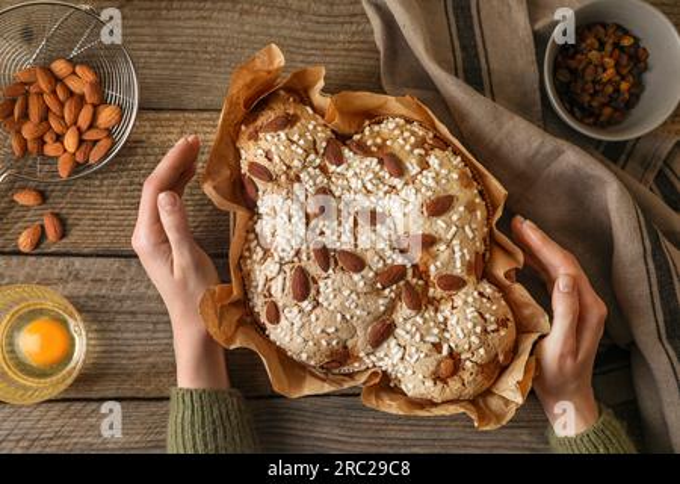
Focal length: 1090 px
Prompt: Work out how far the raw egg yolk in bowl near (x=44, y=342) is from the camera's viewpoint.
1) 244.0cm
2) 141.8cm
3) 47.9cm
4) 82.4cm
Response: 4)

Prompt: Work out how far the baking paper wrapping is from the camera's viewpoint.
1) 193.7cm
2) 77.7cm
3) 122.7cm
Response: 2)

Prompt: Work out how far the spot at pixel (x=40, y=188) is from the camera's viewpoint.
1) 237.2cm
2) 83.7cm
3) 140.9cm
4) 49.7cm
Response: 2)

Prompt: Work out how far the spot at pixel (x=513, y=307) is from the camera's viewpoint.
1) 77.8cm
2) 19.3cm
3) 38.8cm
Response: 1)

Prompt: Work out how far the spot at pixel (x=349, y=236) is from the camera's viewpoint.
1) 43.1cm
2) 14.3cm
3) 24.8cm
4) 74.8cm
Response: 4)

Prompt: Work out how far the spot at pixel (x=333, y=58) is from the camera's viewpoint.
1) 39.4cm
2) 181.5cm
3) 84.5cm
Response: 3)

